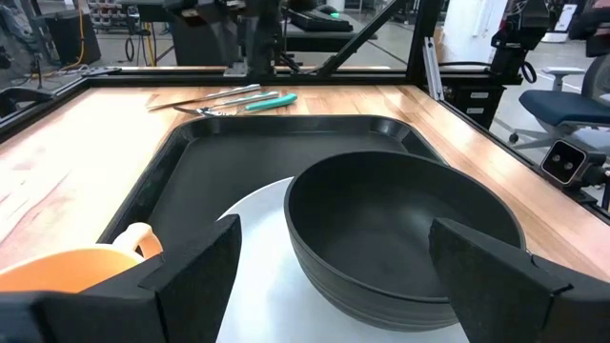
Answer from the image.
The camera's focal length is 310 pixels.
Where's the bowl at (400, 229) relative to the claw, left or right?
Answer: right
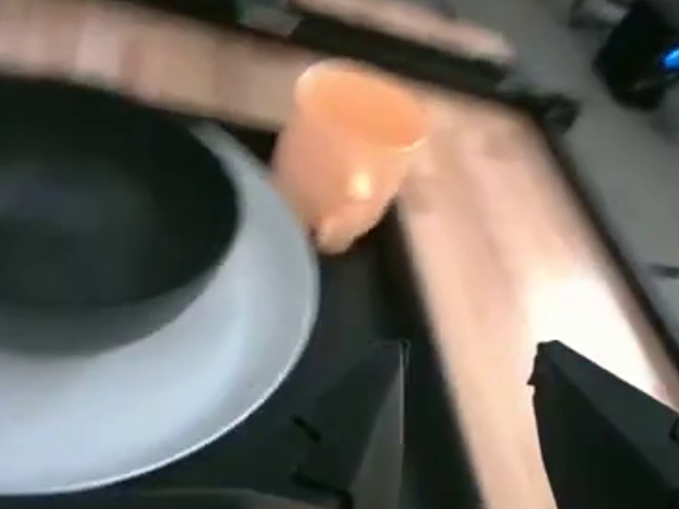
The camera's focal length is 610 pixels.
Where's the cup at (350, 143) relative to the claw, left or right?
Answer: left
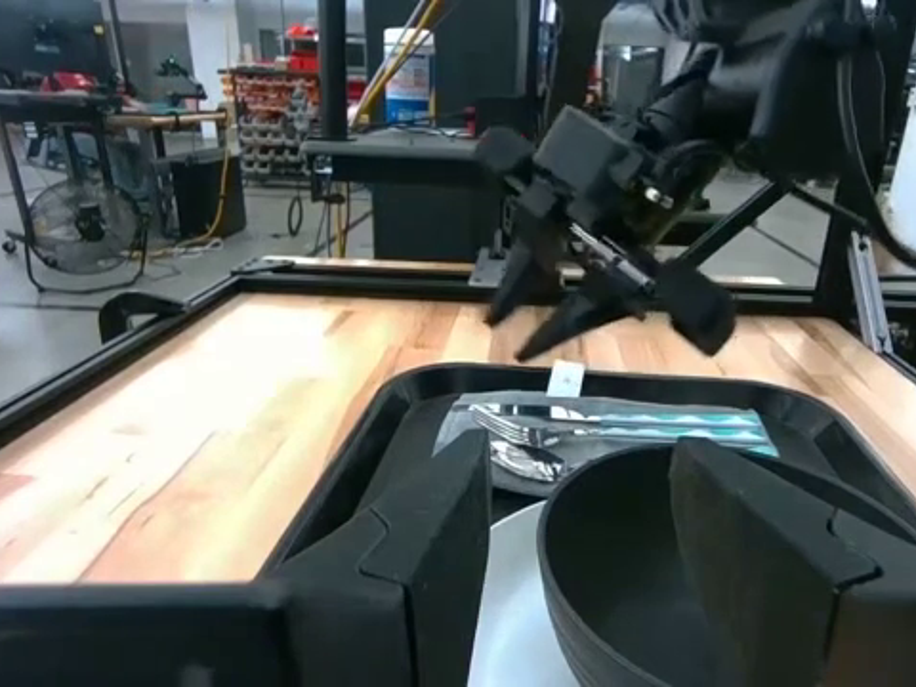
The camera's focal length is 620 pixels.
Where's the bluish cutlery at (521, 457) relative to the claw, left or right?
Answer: left
